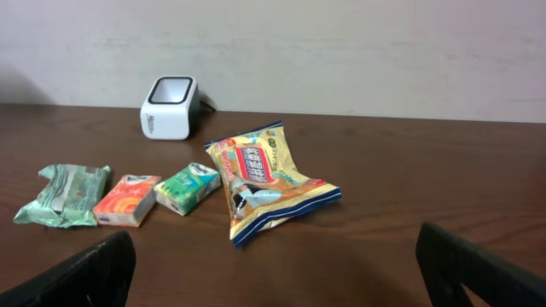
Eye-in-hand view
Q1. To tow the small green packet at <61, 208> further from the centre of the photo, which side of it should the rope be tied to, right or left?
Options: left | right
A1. left

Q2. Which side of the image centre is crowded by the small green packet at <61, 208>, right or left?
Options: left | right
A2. left

